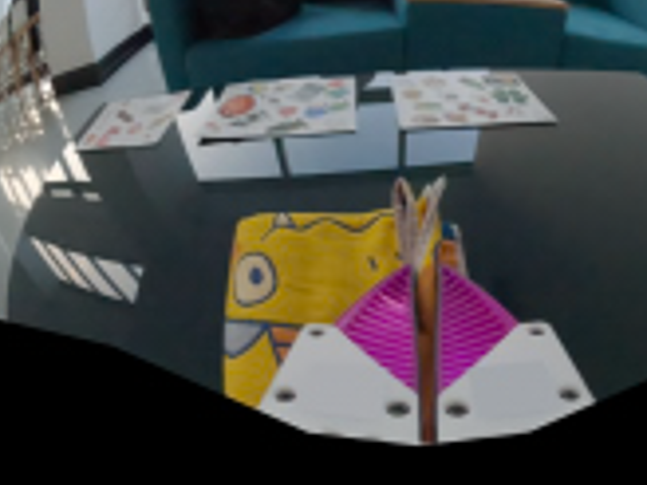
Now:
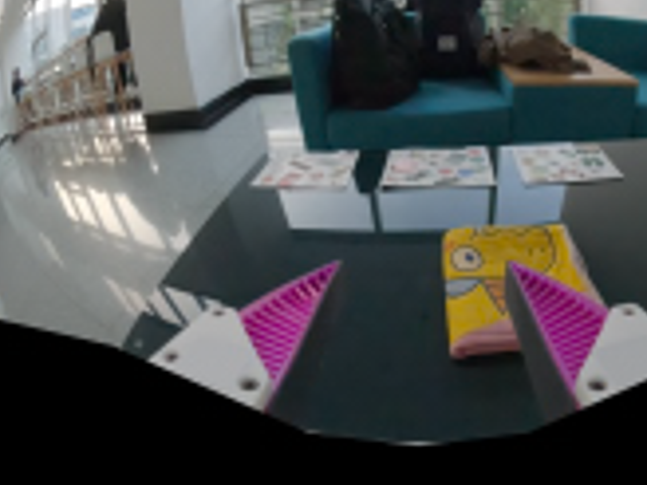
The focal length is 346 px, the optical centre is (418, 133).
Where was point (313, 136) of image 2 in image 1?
[172, 74]
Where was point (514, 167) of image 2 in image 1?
[390, 103]
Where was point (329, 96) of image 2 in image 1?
[189, 26]
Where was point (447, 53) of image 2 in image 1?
out of view
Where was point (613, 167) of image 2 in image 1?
[540, 105]
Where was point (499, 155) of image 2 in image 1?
[368, 87]
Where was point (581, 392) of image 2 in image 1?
on the gripper
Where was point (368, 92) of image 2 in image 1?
[231, 17]
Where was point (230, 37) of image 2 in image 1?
out of view
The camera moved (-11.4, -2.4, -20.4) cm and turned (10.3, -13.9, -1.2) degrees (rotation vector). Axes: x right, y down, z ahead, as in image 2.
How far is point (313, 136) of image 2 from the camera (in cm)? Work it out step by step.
In image 1: (172, 74)
Lens distortion: too large to triangulate
Depth by eye ≈ 112.2 cm
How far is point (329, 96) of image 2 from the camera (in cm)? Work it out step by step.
In image 1: (189, 26)
Lens distortion: too large to triangulate
Depth by eye ≈ 111.5 cm
